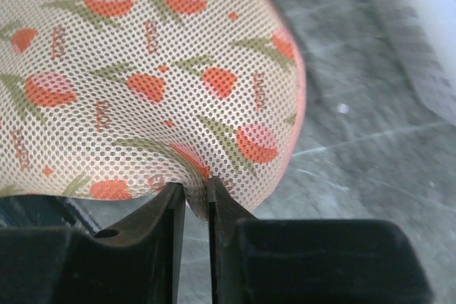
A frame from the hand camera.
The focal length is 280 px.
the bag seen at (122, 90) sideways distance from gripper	left by 42 mm
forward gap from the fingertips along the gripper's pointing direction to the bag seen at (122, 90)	43 mm
